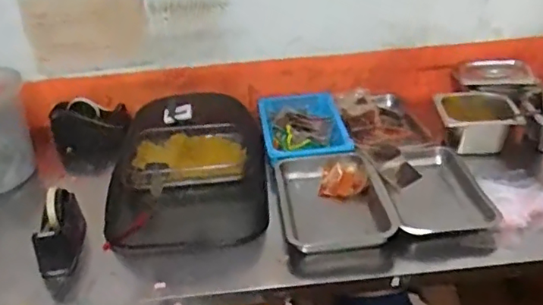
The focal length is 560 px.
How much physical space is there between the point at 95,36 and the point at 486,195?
1002mm

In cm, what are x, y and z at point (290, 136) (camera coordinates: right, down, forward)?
(4.7, -4.0, 136.2)

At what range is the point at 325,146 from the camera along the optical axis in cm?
131.6

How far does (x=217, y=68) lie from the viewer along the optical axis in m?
1.494

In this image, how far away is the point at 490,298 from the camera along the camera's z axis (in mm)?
1527

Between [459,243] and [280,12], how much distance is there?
0.735 m

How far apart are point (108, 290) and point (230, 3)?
0.755m

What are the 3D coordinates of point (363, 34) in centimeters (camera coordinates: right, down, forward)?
(24.7, -31.6, 149.6)

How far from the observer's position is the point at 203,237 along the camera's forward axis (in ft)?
3.941

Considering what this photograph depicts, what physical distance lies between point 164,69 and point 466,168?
31.60 inches

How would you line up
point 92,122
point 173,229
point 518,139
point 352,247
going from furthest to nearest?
point 92,122
point 518,139
point 173,229
point 352,247

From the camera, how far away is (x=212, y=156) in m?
1.463

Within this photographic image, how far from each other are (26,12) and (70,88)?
0.212 meters

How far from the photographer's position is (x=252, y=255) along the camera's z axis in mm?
1214

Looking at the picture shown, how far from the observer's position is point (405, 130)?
4.740 feet

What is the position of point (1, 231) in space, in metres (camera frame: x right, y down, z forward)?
(-0.657, 0.193, 1.359)

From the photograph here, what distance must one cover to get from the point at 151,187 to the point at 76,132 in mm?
481

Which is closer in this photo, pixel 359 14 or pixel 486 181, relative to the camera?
pixel 486 181

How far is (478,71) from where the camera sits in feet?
4.934

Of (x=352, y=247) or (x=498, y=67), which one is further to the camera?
(x=498, y=67)

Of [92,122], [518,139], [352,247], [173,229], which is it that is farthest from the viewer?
[92,122]

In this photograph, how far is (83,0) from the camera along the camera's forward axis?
1362mm
